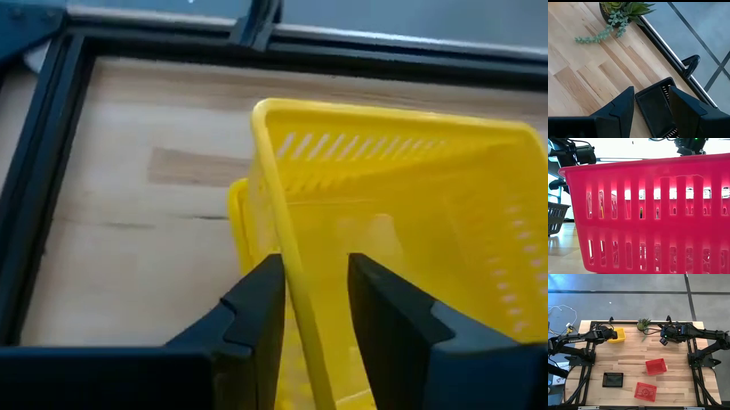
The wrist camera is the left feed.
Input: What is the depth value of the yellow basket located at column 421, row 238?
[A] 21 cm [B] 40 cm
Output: A
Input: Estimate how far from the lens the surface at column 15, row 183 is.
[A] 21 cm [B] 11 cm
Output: A
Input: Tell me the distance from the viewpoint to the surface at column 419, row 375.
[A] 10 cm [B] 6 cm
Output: B
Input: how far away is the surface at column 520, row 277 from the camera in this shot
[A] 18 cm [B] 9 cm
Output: A
